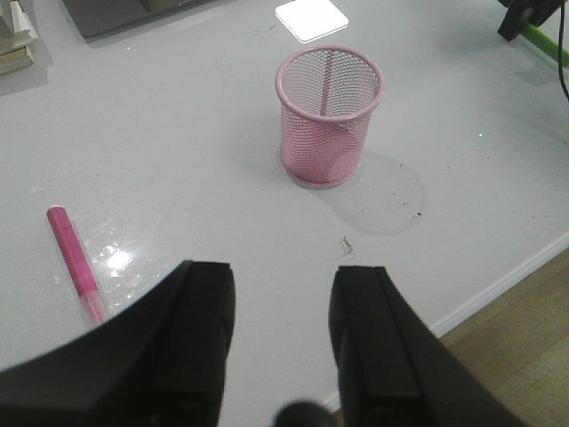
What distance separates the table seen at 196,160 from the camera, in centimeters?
About 44.1 cm.

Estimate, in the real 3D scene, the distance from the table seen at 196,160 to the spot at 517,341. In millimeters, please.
Approximately 1022 mm.

